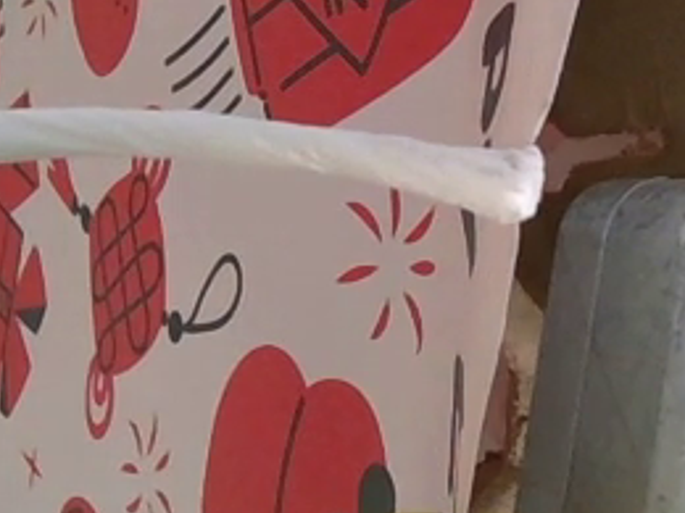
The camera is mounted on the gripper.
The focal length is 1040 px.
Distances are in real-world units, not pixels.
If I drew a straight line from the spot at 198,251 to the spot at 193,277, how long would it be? 0.4 centimeters
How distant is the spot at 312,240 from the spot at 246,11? 4.0 centimeters
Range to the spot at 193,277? 16.2 centimeters
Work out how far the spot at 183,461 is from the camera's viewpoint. 16.3 centimeters
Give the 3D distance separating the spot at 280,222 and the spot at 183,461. 4.5 centimeters
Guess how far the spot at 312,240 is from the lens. 13.4 centimeters
